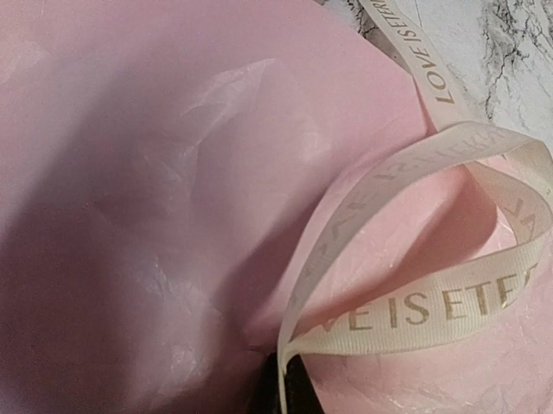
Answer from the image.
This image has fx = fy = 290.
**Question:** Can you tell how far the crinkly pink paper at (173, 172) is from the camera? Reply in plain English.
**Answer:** About 8.4 cm.

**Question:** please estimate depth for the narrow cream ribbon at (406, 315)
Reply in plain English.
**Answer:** I'd say 6.9 cm.

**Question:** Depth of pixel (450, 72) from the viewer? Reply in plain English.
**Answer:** It's about 12.3 cm away.

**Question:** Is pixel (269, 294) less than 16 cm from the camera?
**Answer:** yes

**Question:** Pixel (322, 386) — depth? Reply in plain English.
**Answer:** Roughly 8.1 cm.

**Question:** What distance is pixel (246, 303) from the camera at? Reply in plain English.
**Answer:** Estimated at 8.6 cm.

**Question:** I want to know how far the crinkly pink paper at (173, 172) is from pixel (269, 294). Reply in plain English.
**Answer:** About 4.7 cm.

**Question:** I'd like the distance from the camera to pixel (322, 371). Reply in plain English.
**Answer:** Around 8.2 cm.

